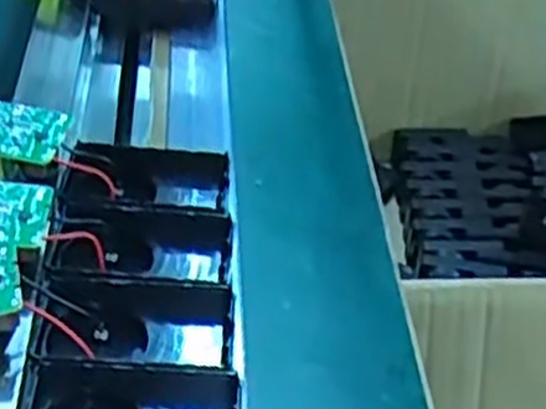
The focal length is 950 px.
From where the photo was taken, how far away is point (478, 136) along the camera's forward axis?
3.119 feet

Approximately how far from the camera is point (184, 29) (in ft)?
1.790

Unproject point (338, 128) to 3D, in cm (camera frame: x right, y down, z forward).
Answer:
(4.1, -4.8, 60.6)

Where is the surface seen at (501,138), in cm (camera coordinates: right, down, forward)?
(22.2, -6.4, 93.7)

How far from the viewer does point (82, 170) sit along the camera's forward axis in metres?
0.400

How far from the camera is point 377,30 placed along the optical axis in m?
0.908

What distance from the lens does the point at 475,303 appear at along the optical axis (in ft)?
1.744

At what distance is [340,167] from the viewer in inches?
22.68

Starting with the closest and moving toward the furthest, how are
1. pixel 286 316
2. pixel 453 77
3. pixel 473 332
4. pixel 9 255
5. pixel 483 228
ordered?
pixel 9 255
pixel 286 316
pixel 473 332
pixel 483 228
pixel 453 77

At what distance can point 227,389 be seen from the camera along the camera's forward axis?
323mm

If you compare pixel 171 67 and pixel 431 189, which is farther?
pixel 431 189

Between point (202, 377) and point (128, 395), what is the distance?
0.088 ft

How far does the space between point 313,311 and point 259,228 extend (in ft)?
0.204

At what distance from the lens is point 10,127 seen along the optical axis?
1.327 feet

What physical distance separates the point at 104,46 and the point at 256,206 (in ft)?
0.446

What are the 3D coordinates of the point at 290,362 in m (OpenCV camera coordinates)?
(0.008, 0.072, 0.431)

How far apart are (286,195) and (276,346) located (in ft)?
0.384

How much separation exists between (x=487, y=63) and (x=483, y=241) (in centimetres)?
21.1

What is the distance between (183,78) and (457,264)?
35.3 cm

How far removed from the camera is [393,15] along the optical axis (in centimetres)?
88.8

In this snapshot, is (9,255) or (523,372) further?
(523,372)

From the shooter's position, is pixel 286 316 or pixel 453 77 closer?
pixel 286 316

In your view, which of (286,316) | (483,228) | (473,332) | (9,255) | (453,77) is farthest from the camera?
(453,77)
